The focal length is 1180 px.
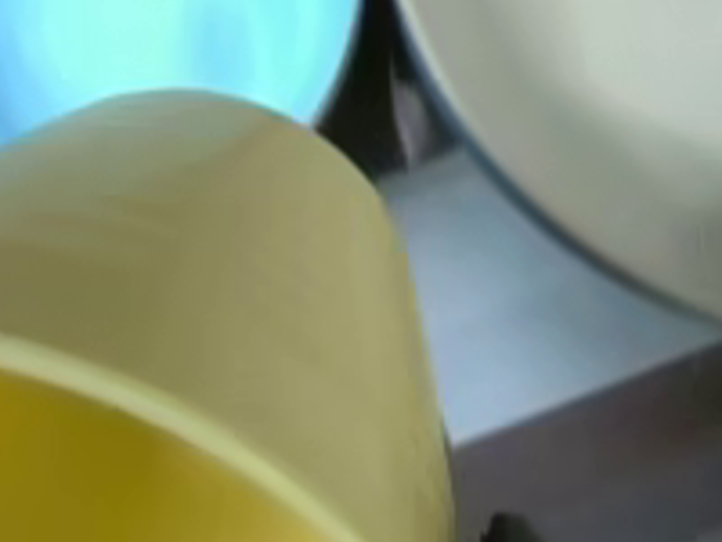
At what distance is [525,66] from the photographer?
0.250 m

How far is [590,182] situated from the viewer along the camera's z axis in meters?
0.242

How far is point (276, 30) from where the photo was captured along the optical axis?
0.928ft

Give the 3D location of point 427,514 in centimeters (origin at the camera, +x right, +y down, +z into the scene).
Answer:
(0.5, 1.8, 9.0)

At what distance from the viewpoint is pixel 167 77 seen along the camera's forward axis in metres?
0.285

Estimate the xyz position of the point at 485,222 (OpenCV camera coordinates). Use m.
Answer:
(0.033, -0.013, 0.302)

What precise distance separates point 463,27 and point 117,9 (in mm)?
95

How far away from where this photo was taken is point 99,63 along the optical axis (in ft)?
0.942

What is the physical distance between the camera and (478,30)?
0.799ft

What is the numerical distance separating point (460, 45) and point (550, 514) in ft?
0.421

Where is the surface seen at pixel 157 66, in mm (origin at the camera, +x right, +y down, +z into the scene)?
(-49, -50, 286)

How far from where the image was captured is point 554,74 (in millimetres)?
255

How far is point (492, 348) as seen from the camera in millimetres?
301

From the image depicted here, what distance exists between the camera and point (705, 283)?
0.225 meters
